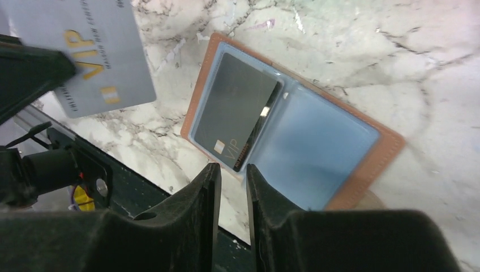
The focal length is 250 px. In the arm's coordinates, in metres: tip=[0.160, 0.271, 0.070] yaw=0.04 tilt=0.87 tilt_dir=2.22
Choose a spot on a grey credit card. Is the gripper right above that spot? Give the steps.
Grey credit card: pixel (245, 89)
Going straight down, the gripper lands at: (271, 151)
Offset right in the image ≈ -0.020 m
Offset up in the image ≈ 0.048 m
Image right, in the arm's axes = (cos(yaw), sin(yaw)) = (cos(0.04), sin(0.04)) = (0.999, 0.040)
Image up, in the arm's axes = (-sin(yaw), cos(yaw)) = (-0.040, 0.999)
Move = offset right * image right + offset up * image up = -0.020 * (0.999, 0.040) + 0.048 * (-0.040, 0.999) = (-0.022, 0.047) m
Goal = tip + move = (0.160, 0.271) + (-0.022, 0.047) = (0.138, 0.318) m
Distance to move = sqrt((-0.022)^2 + 0.047^2) = 0.052 m
Lined up (within 0.02 m)? 0.052 >= 0.02, so no
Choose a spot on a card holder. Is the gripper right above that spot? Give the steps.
Card holder: pixel (320, 149)
Going straight down, the gripper lands at: (271, 151)
Offset right in the image ≈ 0.038 m
Offset up in the image ≈ 0.006 m
Image right, in the arm's axes = (cos(yaw), sin(yaw)) = (cos(0.04), sin(0.04)) = (0.999, 0.040)
Image up, in the arm's axes = (-sin(yaw), cos(yaw)) = (-0.040, 0.999)
Move = offset right * image right + offset up * image up = 0.038 * (0.999, 0.040) + 0.006 * (-0.040, 0.999) = (0.038, 0.008) m
Goal = tip + move = (0.160, 0.271) + (0.038, 0.008) = (0.198, 0.279) m
Distance to move = sqrt(0.038^2 + 0.008^2) = 0.039 m
Lined up (within 0.02 m)? 0.039 >= 0.02, so no
